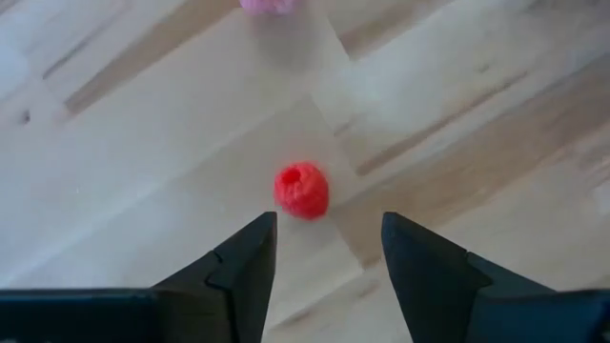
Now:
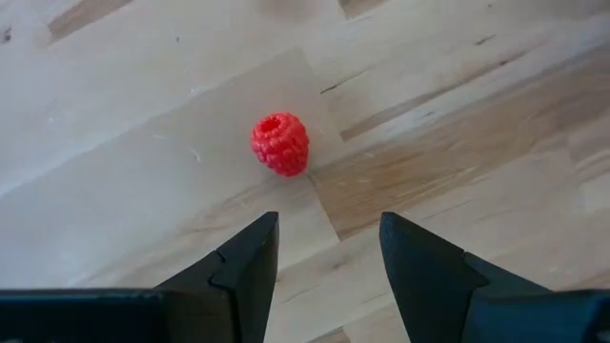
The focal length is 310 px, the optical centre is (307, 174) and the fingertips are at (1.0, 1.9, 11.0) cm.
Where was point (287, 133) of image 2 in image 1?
[309, 186]
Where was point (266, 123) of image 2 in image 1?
[287, 176]
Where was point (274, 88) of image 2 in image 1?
[288, 136]
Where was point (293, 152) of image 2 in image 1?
[315, 201]
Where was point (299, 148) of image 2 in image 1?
[321, 196]
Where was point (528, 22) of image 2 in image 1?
[526, 45]
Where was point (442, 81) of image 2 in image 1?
[449, 110]
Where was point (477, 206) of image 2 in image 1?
[493, 222]
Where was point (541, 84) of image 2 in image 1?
[543, 101]
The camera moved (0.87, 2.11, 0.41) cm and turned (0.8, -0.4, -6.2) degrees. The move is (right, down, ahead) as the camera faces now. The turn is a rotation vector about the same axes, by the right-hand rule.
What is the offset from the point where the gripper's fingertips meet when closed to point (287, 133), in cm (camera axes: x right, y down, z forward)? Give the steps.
In image 1: (309, 186)
Lens distortion: small
Corrected for the turn = (309, 186) rotated by (-0.8, 0.4, 6.2) degrees = (310, 191)
Parallax in y = 191 - 133 = 58 px
Pixels from centre = 191 - 174 = 17 px
Depth = (focal length × move down - pixels from centre × move ahead) / parallax = (310 × 2.11 - 17 × 0.41) / 58 = (654.1 - 6.97) / 58 = 647.13 / 58 = 11.2 cm
Right of the camera = (x - centre x) × depth / focal length = (287 - 307) × 11.2 / 310 = -0.7 cm
Down from the camera = (y - centre y) × depth / focal length = (133 - 174) × 11.2 / 310 = -1.5 cm
Offset = (right, down, depth) - fingertips = (-0.7, -1.5, 11.2) - (1.0, 1.9, 11.0) = (-1.7, -3.4, 0.2) cm
Would the fingertips close on that exact spot? no
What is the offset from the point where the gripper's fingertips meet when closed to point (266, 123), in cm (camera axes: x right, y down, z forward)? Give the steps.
In image 1: (287, 176)
Lens distortion: small
Corrected for the turn = (287, 176) rotated by (-0.8, 0.4, 6.2) degrees = (289, 178)
Parallax in y = 178 - 123 = 55 px
Pixels from centre = 178 - 174 = 4 px
Depth = (focal length × move down - pixels from centre × move ahead) / parallax = (310 × 2.11 - 4 × 0.41) / 55 = (654.1 - 1.64) / 55 = 652.46 / 55 = 11.9 cm
Right of the camera = (x - centre x) × depth / focal length = (266 - 307) × 11.9 / 310 = -1.6 cm
Down from the camera = (y - centre y) × depth / focal length = (123 - 174) × 11.9 / 310 = -2.0 cm
Offset = (right, down, depth) - fingertips = (-1.6, -2.0, 11.9) - (1.0, 1.9, 11.0) = (-2.6, -3.9, 0.9) cm
Would the fingertips close on that exact spot? no
